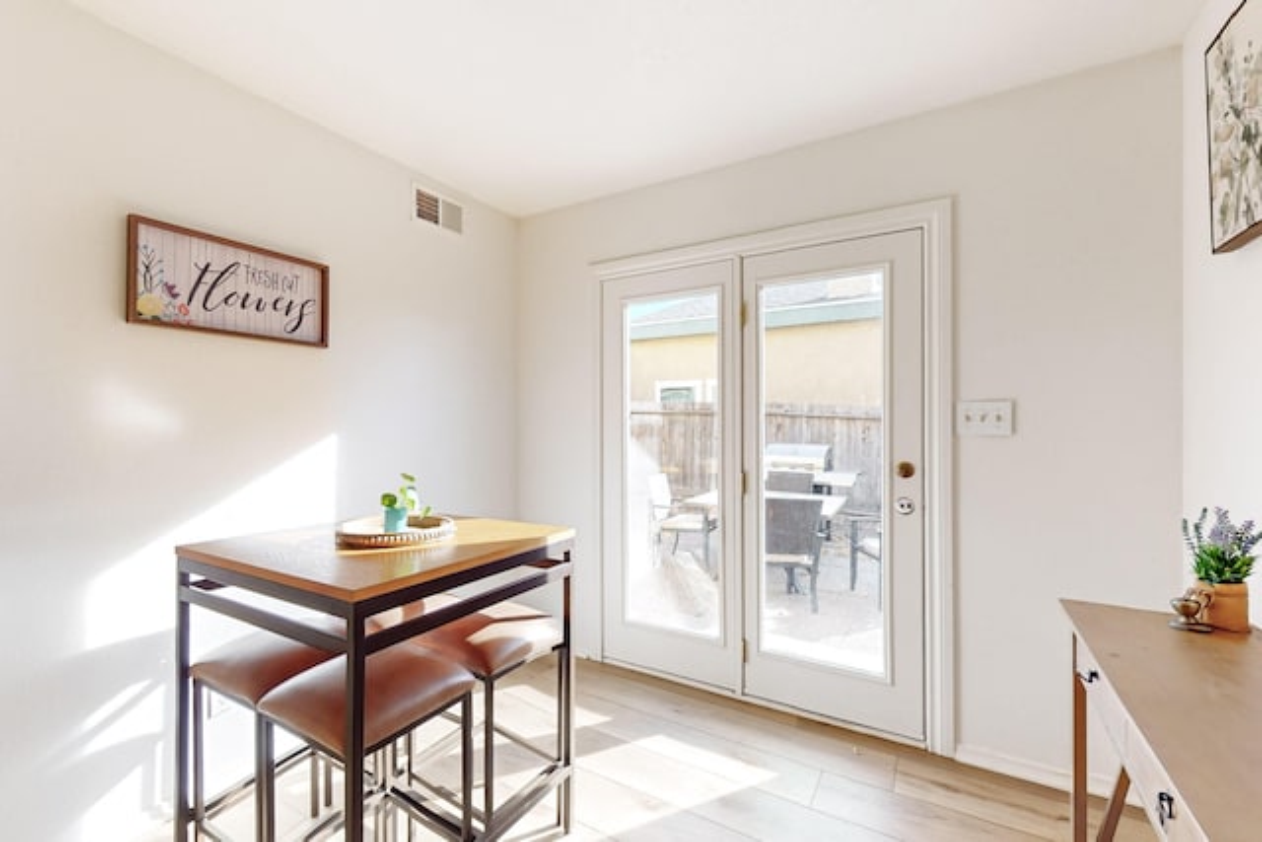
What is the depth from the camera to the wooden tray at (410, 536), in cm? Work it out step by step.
Edge pixels: (335, 534), (455, 529)
Actual span parallel to the image plane ≈ 33.4 cm
Span in pixels = sqrt((455 - 335)^2 + (534 - 529)^2) = 120 px
Focal length ≈ 550 px
Distance = focal length * actual span / span in pixels = 550 * 33.4 / 120 = 153.1 cm
